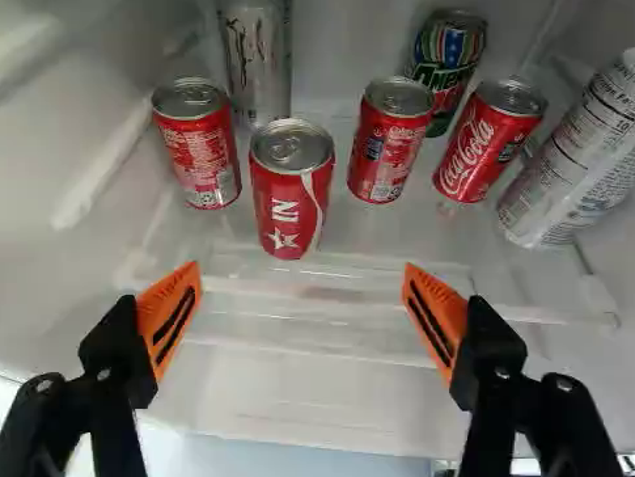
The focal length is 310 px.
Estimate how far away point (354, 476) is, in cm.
46.9
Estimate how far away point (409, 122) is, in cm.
23.3
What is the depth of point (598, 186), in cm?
21.2
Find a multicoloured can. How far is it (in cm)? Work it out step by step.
Location: (445, 68)
Edge pixels: (410, 55), (467, 82)
Size in the image = sqrt((467 - 410)^2 + (82 - 55)^2) = 63 px
Physical size ≈ 6.4 cm
Depth = focal length * physical size / size in the image = 310 * 6.4 / 63 = 31.5 cm
